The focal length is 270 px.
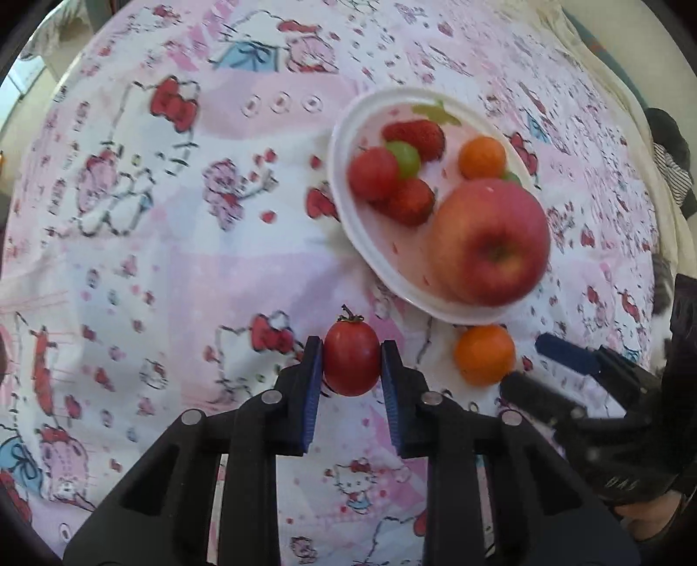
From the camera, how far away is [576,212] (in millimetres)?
235

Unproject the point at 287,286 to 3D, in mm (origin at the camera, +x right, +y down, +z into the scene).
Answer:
(-33, 4, 139)

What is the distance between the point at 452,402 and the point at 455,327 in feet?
0.35

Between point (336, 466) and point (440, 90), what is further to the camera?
point (440, 90)

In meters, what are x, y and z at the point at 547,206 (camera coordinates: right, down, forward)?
(0.219, -0.081, 0.231)

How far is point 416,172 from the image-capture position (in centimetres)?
17.3

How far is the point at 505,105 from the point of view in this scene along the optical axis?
0.720 ft

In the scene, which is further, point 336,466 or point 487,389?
point 487,389

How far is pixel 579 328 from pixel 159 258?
14.07 inches

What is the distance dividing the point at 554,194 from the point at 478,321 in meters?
0.21

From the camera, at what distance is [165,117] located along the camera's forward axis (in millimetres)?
129

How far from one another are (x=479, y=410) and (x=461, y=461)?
5.18 inches

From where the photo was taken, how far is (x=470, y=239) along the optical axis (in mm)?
128

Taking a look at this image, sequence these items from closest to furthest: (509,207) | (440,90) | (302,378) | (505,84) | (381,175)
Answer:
(302,378), (509,207), (381,175), (440,90), (505,84)

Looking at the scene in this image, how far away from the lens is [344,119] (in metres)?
0.16

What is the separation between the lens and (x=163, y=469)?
4.5 centimetres

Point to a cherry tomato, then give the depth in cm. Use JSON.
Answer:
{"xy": [351, 365], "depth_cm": 11.4}

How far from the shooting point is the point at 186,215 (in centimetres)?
12.7
